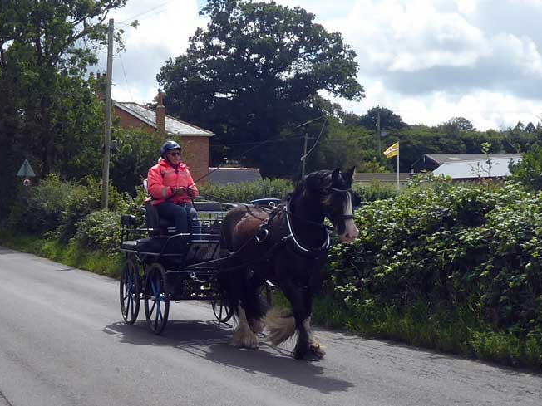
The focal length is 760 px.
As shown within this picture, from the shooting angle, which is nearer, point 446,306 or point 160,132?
point 446,306

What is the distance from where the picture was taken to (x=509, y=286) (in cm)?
828

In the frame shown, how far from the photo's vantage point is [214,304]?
11.0 metres

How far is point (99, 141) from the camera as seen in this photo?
36220mm

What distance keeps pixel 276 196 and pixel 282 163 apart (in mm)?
21952

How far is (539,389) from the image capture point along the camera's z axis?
23.2 ft

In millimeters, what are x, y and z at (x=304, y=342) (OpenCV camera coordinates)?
(363, 1505, 8230)

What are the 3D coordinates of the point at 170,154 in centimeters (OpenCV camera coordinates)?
(-134, -64, 1018)

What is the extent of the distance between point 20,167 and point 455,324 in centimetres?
2937

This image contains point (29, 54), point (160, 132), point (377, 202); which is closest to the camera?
point (377, 202)

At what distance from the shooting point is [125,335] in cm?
978

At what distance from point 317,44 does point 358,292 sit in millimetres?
58490

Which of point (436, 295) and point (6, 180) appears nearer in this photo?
point (436, 295)

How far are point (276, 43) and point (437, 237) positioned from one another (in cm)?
5833

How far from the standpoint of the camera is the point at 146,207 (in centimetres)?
1045

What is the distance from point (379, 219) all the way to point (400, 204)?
1.52 ft

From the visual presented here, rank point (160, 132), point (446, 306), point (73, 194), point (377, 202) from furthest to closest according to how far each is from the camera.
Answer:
point (160, 132) → point (73, 194) → point (377, 202) → point (446, 306)

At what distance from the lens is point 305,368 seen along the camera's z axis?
792 cm

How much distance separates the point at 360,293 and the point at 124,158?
31.0m

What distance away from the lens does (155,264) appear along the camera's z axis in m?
9.94

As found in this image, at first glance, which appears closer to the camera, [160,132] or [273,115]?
[160,132]

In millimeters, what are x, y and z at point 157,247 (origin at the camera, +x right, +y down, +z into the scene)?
(-1502, 583, 10098)

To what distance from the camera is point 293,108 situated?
66892 mm
